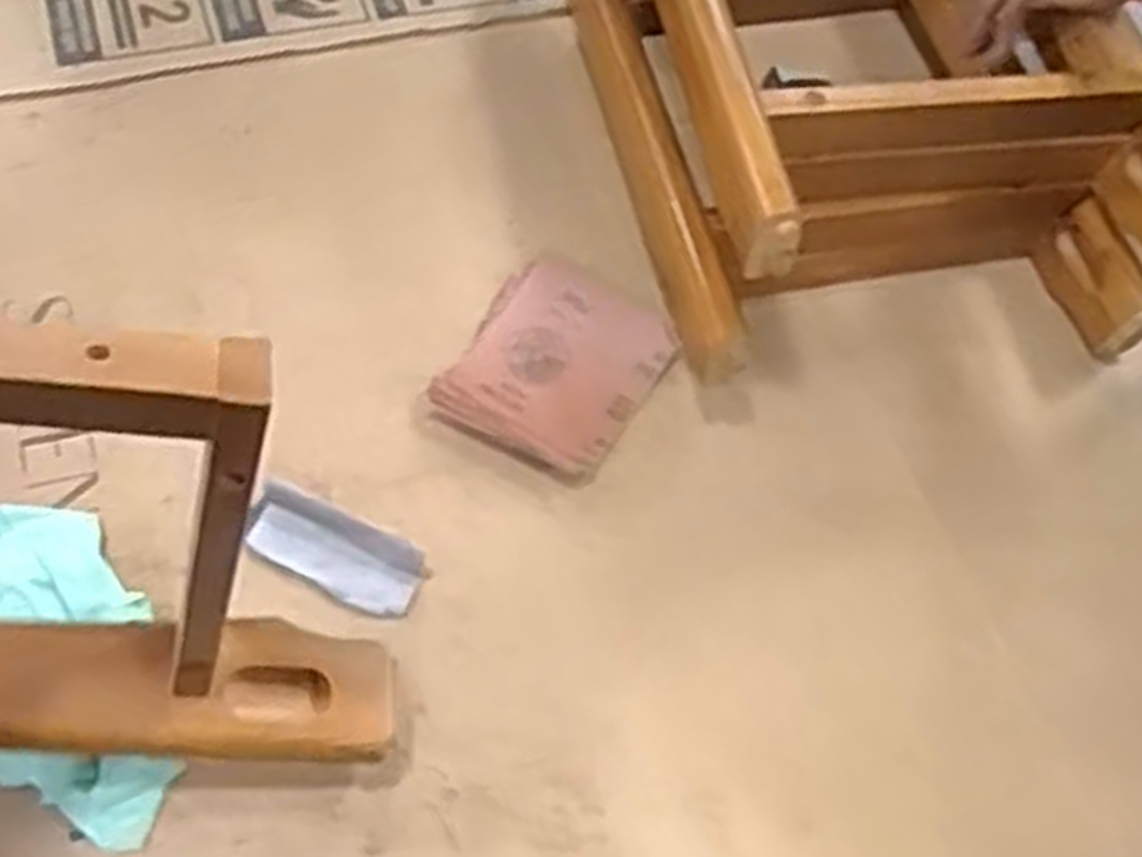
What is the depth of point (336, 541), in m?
0.81
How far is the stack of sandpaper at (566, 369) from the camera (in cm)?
91.4
